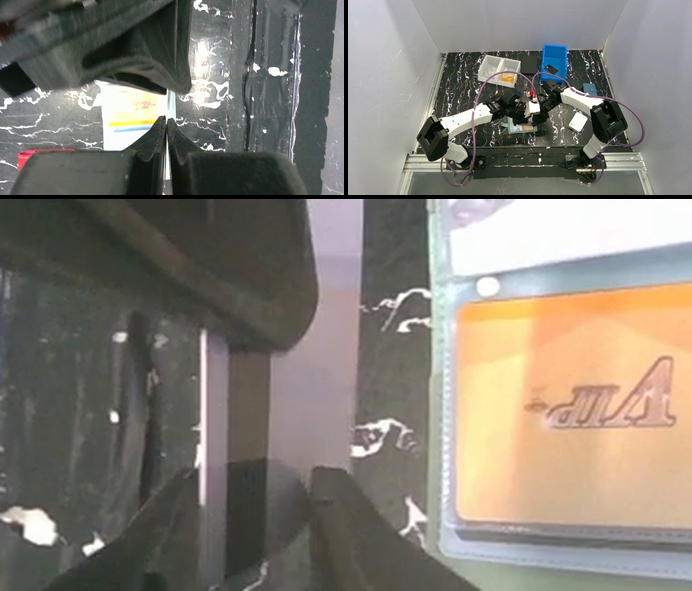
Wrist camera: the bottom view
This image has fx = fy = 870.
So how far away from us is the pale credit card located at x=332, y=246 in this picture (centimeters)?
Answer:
13.8 centimeters
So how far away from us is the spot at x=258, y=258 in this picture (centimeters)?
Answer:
11.0 centimeters
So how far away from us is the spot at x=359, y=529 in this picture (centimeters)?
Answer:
11.7 centimeters
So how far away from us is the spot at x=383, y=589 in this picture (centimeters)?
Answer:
9.5 centimeters
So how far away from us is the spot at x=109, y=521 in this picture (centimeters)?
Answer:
28.9 centimeters
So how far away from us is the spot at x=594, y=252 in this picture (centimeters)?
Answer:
21.0 centimeters
